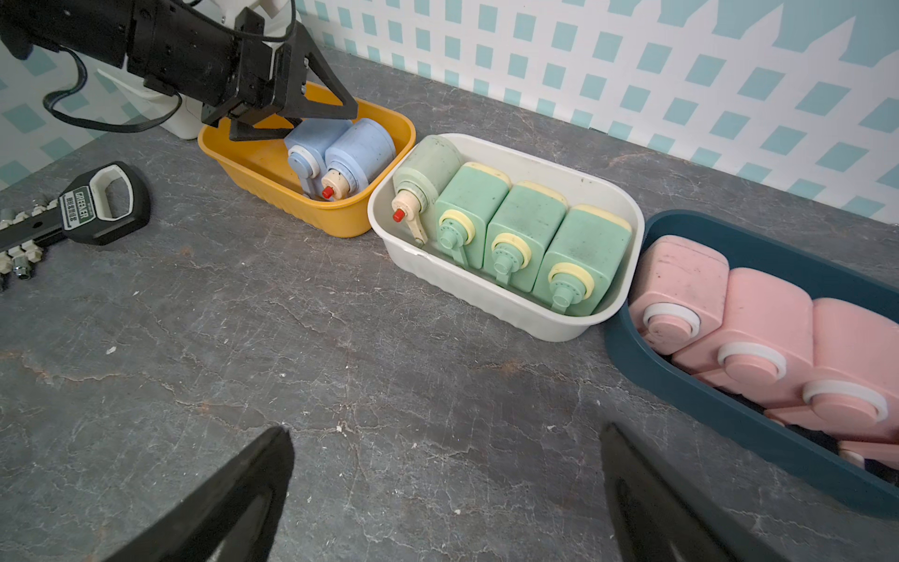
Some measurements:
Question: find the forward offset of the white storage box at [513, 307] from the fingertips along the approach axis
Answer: 16 cm

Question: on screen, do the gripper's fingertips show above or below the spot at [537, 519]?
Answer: above

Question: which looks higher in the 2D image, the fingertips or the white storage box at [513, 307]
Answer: the white storage box at [513, 307]

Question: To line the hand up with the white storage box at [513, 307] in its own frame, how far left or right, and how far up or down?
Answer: 6 cm to the right and 6 cm down

